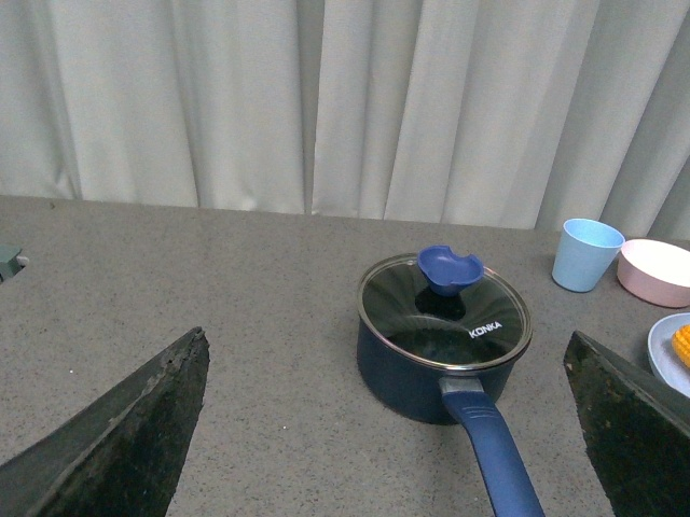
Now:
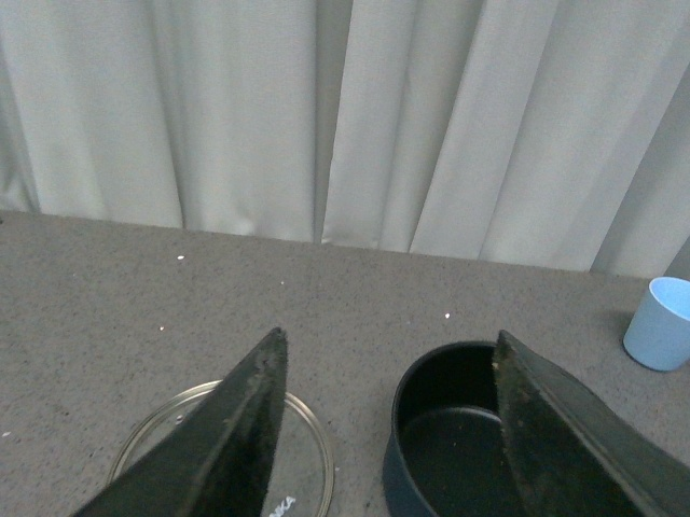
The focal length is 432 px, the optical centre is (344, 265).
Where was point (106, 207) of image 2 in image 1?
[136, 192]
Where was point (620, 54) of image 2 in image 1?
[528, 50]
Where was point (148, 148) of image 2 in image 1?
[170, 140]
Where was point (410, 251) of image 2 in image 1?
[384, 218]
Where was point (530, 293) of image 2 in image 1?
[481, 244]
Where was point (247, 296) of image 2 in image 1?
[252, 251]
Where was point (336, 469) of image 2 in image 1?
[322, 353]
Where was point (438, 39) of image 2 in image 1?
[391, 45]
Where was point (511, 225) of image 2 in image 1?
[464, 192]
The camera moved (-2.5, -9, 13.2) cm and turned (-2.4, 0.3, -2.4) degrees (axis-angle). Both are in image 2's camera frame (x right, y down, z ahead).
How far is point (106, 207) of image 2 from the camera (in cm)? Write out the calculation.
In image 1: (136, 192)
Lens distortion: small
Without the rotation = (136, 192) rotated by (2.4, -0.3, 2.4) degrees = (135, 164)
Shift in y = 164 - 207 = -43 px
Pixels from centre = 164 - 265 = -101 px
Depth = (focal length * move down - pixels from centre * move ahead) / shift = (432 * (-9) - (-101) * 13.2) / (-43) = (-3888 - (-1333.2)) / (-43) = -2554.8 / (-43) = 59.4 cm
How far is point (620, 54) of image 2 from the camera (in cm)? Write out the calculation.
In image 1: (528, 50)
Lens distortion: small
Without the rotation = (528, 50) rotated by (2.4, -0.3, 2.4) degrees = (539, 36)
Shift in x = 539 - 620 = -81 px
Pixels from centre = 539 - 344 = 195 px
Depth = (focal length * move right - pixels from centre * move ahead) / shift = (432 * (-2.5) - 195 * 13.2) / (-81) = (-1080 - 2574) / (-81) = -3654 / (-81) = 45.1 cm
